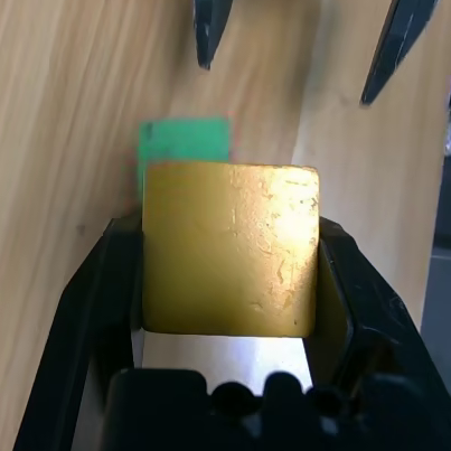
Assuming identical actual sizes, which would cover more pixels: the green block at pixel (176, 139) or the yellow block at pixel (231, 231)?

the yellow block

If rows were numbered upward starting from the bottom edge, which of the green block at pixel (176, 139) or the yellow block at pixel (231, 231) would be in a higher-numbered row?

the green block

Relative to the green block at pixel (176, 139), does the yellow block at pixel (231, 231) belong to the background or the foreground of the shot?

the foreground

